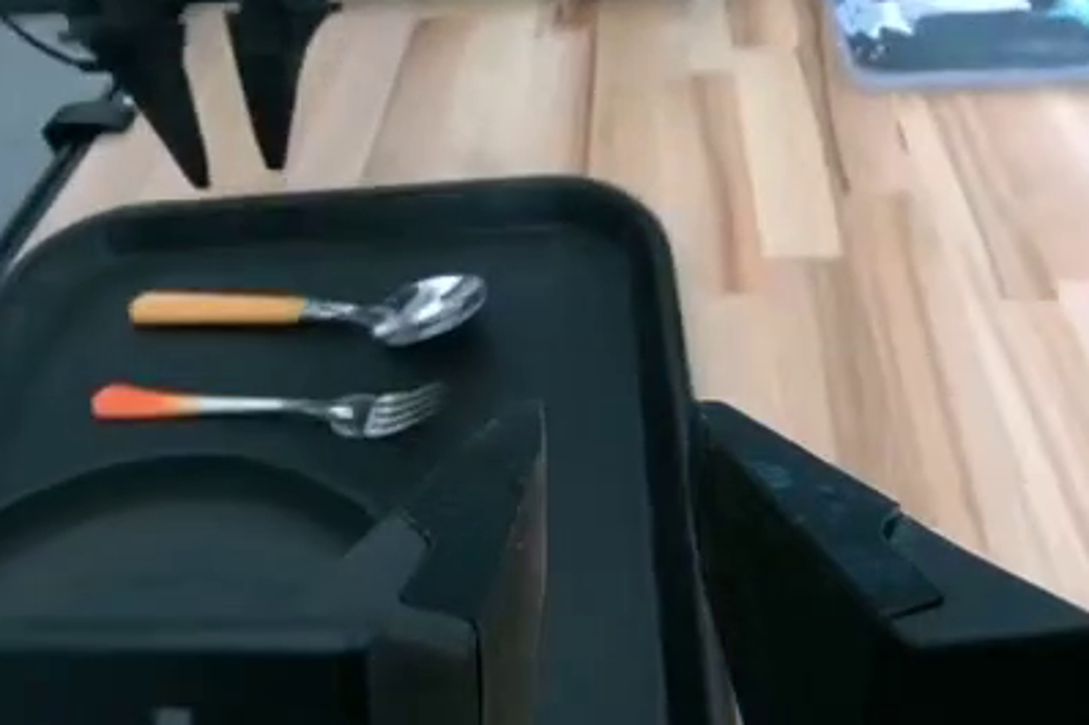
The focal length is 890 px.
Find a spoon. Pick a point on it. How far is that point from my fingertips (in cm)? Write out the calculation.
Where the fingertips would meet: at (630, 433), depth ≈ 10.9 cm
Spoon: at (430, 305), depth ≈ 42.7 cm
Forward = object depth − fingertip depth = 42.7 − 10.9 = 31.8 cm
Right of the fingertips ≈ -6.5 cm
Down from the fingertips ≈ -0.8 cm
Straight-line distance = √(forward² + right² + down²) = √(31.8² + (-6.5)² + (-0.8)²) = 32.5 cm
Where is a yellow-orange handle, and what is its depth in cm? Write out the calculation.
Location: (162, 307)
Edges: (129, 309), (305, 309)
Apparent size = 305 − 129 = 176 px
Physical size ≈ 9.4 cm
Distance = focal length × physical size ÷ apparent size = 890 × 9.4 ÷ 176 = 47.5 cm
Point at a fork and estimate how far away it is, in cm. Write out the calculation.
Location: (365, 414)
Edges: (94, 410), (436, 410)
Apparent size = 436 − 94 = 342 px
Physical size ≈ 16.3 cm
Distance = focal length × physical size ÷ apparent size = 890 × 16.3 ÷ 342 = 42.4 cm
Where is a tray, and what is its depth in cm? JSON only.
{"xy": [570, 346], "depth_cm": 42.4}
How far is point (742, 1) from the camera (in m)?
0.646
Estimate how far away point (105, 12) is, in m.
0.319
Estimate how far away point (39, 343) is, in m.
0.452
